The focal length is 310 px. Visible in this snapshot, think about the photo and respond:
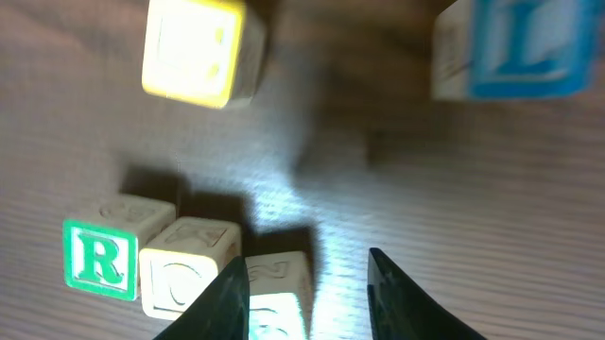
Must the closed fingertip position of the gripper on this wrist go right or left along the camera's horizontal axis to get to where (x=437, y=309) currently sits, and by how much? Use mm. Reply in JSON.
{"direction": "right", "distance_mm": 28}

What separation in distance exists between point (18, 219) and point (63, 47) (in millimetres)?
91

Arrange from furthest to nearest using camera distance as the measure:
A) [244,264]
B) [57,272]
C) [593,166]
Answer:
[57,272] > [593,166] > [244,264]

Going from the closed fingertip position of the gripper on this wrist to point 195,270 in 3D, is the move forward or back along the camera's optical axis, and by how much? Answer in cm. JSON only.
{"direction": "forward", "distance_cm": 1.8}

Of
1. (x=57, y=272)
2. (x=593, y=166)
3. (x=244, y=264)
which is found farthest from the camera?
(x=57, y=272)

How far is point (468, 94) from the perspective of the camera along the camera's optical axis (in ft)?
0.284

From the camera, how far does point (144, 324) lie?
0.520ft

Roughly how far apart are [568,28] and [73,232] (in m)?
0.171

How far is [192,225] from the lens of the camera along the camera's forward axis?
0.134m

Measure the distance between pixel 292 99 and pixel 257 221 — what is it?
56 millimetres

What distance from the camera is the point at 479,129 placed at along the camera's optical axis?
11.7cm

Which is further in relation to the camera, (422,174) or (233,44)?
(422,174)

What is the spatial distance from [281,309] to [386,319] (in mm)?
45

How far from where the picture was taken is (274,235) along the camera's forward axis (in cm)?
13.8

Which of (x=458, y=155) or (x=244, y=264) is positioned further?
(x=458, y=155)

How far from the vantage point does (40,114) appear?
138 millimetres

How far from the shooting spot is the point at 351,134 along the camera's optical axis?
123 millimetres

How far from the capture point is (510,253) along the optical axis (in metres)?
0.127

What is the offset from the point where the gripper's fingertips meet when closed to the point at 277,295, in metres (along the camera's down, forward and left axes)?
(0.010, 0.013, 0.008)

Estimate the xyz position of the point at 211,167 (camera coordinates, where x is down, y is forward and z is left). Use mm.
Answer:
(0, 134, 38)

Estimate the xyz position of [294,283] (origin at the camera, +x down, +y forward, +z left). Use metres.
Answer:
(0.043, 0.114, 0.002)

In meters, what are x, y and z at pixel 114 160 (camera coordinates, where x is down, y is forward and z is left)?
(-0.004, 0.139, 0.084)

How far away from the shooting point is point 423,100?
11.7 centimetres

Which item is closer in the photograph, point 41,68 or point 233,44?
point 233,44

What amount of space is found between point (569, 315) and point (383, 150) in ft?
0.352

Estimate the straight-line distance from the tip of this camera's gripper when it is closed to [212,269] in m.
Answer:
0.036

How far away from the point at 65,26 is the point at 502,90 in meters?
0.165
